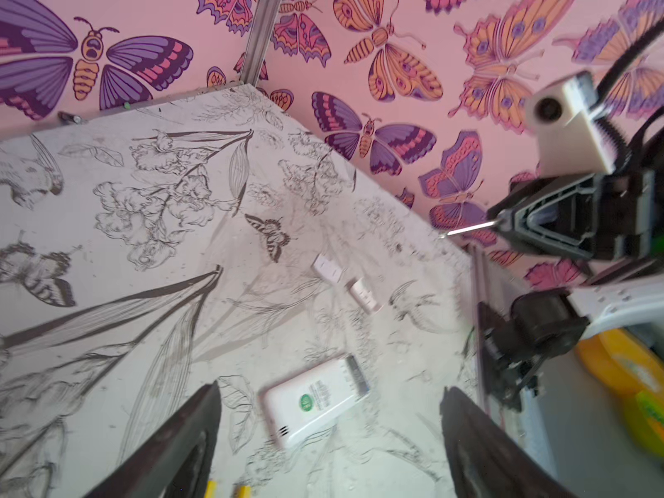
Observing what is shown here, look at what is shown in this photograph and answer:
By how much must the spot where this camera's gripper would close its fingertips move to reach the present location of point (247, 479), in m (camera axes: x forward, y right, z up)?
(0.160, -0.074, -0.145)

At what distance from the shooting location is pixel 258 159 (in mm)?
534

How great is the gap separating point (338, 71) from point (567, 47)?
0.451 m

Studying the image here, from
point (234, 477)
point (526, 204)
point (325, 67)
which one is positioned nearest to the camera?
point (526, 204)

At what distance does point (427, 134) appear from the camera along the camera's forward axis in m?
0.671

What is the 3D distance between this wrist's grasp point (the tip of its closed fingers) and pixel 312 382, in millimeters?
240

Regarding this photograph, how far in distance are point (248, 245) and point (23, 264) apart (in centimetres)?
22.4

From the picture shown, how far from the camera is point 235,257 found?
0.383 meters

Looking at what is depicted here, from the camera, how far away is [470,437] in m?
0.077

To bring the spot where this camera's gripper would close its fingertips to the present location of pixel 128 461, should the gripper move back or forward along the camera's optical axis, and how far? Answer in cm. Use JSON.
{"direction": "back", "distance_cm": 3.0}

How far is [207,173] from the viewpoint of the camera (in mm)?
448

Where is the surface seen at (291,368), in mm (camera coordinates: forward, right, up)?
(334, -49, -132)

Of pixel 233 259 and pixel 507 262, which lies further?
pixel 507 262

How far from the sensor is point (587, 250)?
235 millimetres

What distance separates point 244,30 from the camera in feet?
2.078

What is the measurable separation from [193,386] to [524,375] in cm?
51.3

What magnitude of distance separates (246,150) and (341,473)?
49.5 centimetres

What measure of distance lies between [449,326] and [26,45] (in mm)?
706

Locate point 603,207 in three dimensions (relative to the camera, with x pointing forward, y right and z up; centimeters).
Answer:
(23.2, 22.3, 3.2)

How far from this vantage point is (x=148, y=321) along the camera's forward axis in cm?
28.8

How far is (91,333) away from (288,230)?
274 mm

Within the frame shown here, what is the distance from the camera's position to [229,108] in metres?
0.588

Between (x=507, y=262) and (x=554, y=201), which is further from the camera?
(x=507, y=262)

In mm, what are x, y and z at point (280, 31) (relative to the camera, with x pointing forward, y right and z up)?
(665, -125, 491)

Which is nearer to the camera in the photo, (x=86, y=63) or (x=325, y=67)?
(x=86, y=63)

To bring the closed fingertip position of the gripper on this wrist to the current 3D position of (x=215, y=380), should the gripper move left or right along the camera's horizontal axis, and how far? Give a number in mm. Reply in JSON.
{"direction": "left", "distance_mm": 118}

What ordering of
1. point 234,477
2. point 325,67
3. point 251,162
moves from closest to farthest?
point 234,477 < point 251,162 < point 325,67
